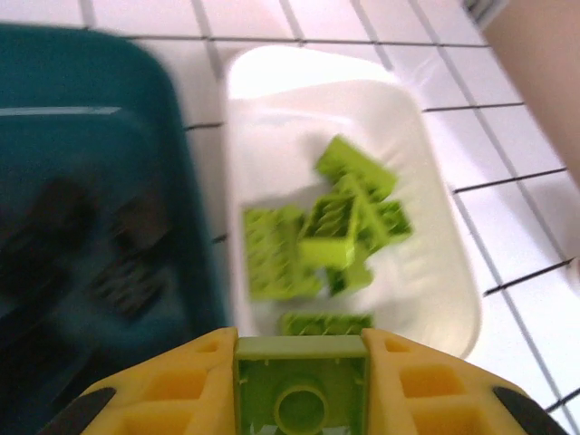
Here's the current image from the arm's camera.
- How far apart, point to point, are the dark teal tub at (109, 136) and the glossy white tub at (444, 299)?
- ~27 cm.
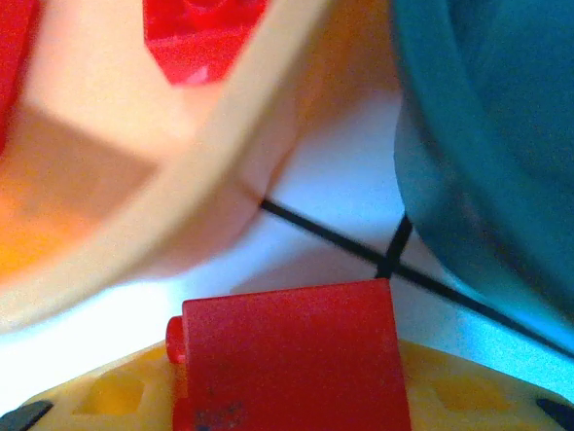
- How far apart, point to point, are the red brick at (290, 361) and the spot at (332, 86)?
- ~8 cm.
